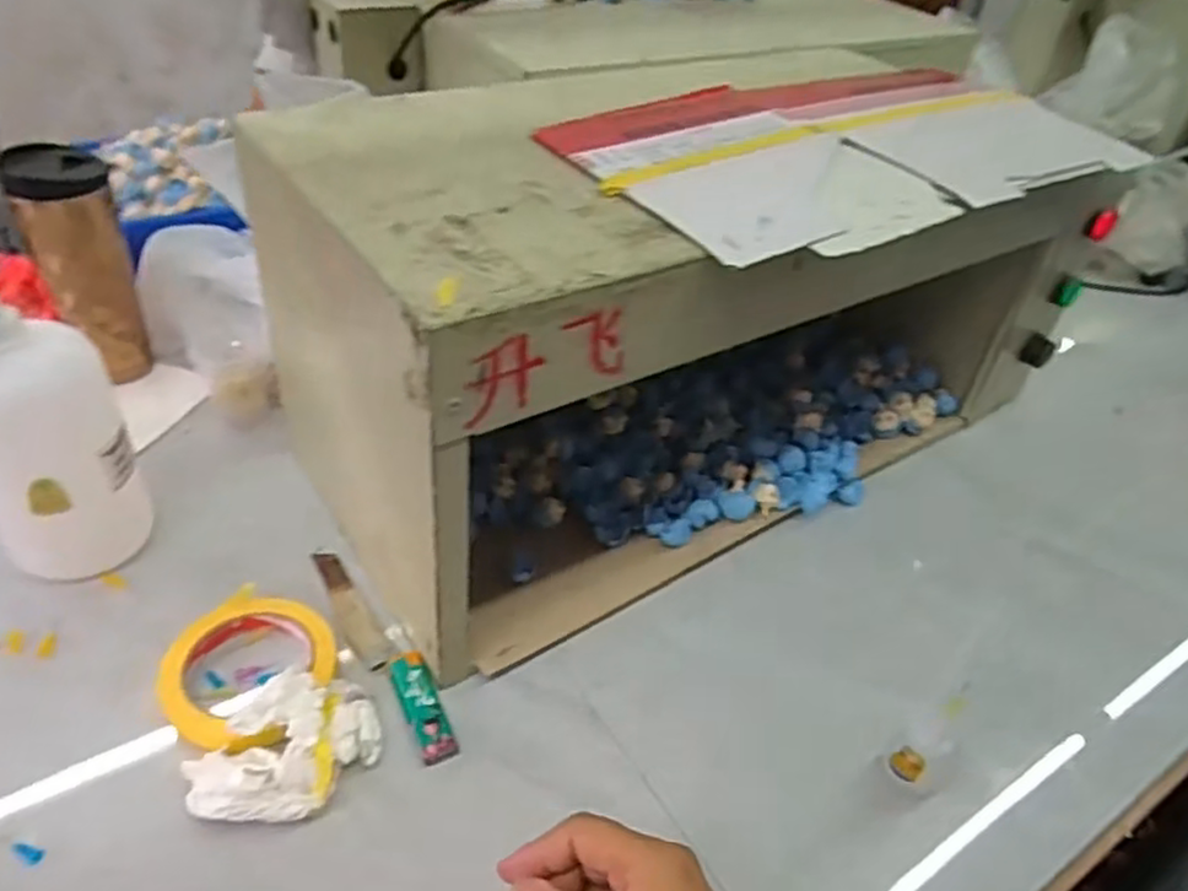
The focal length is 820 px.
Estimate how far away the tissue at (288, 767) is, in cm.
48.7
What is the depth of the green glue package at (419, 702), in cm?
53.2
